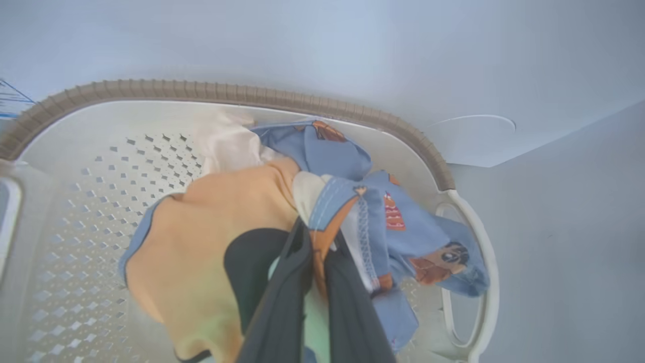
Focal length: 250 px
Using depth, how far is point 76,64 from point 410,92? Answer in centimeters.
21.7 centimetres
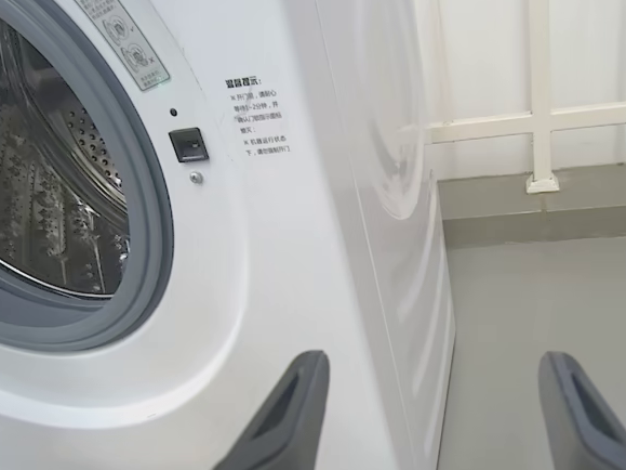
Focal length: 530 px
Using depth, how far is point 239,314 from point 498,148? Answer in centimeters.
89.4 centimetres
